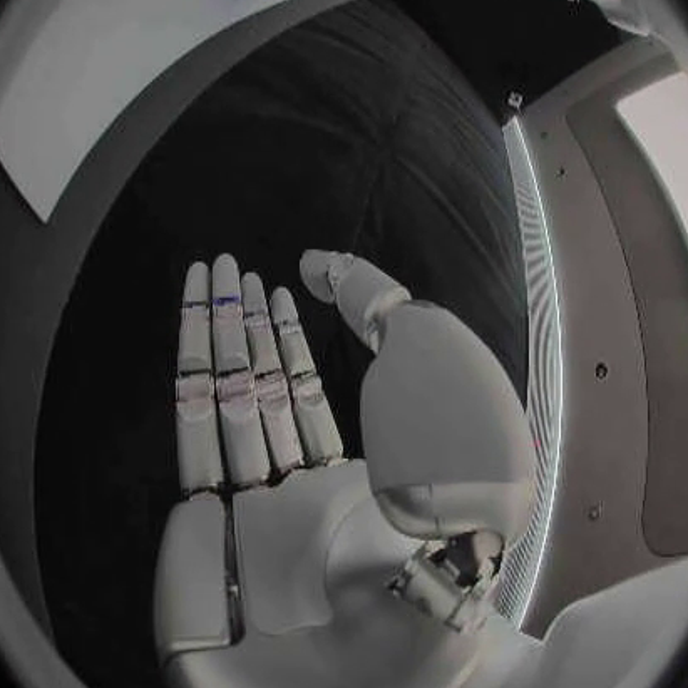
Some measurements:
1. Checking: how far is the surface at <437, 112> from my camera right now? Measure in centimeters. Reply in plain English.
About 108.4 cm.
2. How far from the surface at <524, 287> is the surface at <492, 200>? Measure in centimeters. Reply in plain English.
It comes to 58.2 cm.
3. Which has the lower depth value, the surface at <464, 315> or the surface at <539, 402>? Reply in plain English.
the surface at <464, 315>
